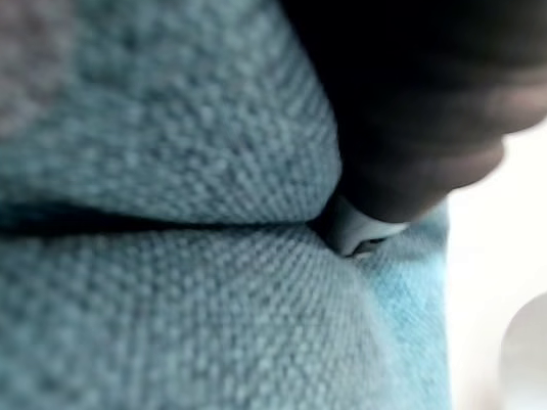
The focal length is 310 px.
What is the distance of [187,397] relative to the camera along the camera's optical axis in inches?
2.22

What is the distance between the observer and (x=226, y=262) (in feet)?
0.23

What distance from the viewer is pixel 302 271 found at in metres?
0.07

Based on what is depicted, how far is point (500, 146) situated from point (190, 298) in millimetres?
72

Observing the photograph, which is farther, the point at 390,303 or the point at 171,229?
the point at 390,303

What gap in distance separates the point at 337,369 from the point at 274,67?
0.209 ft

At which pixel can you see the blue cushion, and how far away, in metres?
(166,156), 0.055 metres

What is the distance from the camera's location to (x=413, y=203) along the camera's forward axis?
0.233 ft

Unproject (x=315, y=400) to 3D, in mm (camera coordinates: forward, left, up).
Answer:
(62, -9, -40)

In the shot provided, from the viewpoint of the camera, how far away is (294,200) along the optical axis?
0.239 ft

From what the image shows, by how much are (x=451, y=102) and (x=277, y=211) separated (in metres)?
0.04

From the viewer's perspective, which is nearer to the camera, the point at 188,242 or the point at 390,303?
the point at 188,242

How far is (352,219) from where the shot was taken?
77 mm

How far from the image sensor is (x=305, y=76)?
0.06 meters

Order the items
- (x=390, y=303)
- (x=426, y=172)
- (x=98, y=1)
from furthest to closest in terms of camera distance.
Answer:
1. (x=390, y=303)
2. (x=426, y=172)
3. (x=98, y=1)

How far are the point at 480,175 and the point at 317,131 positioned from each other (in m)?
0.04

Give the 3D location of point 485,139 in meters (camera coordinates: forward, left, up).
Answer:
(0.060, -0.043, 0.013)

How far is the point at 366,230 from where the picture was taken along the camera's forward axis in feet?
0.26
